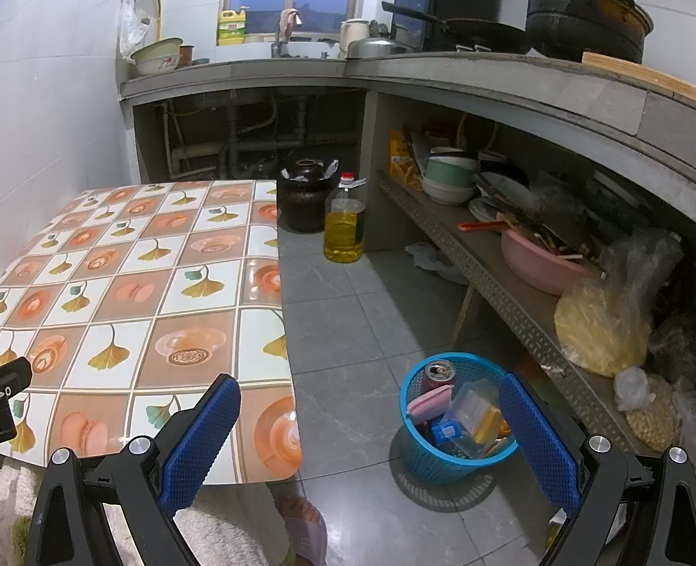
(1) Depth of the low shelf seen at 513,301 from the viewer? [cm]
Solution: Roughly 52.8 cm from the viewpoint.
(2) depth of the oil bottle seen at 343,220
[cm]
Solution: I'd say 116.3 cm.
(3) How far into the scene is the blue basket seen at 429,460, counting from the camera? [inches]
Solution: 18.9 in, roughly.
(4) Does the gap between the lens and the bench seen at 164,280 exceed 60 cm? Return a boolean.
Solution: False
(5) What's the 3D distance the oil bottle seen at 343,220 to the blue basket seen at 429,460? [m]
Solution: Looks like 0.880 m.
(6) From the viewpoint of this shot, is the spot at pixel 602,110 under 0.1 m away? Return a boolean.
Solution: False
